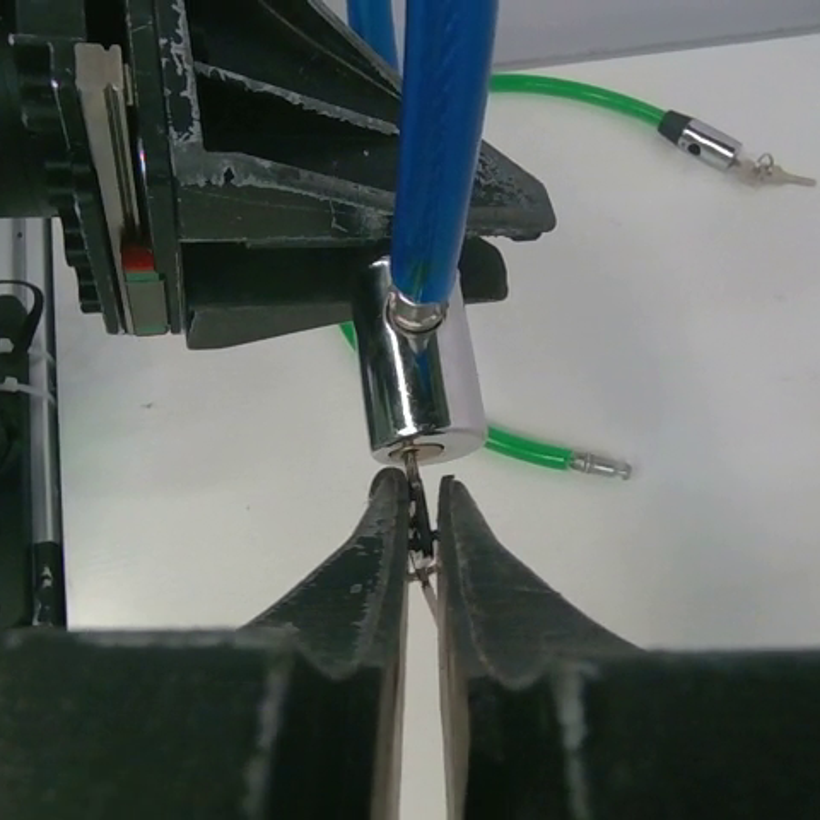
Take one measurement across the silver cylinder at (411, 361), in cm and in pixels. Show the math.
Actual span ≈ 2.3 cm
Edge pixels: (361, 368), (472, 353)
Apparent span = √((472 − 361)² + (368 − 353)²) = 112 px
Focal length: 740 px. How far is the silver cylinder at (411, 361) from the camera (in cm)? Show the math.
Depth = focal length × actual span ÷ apparent span = 740 × 2.3 ÷ 112 = 15.2 cm
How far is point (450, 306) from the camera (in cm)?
15.2
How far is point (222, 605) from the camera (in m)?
0.371
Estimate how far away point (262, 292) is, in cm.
16.4
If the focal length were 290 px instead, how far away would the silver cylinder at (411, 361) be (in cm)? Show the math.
Depth = focal length × actual span ÷ apparent span = 290 × 2.3 ÷ 112 = 6.0 cm
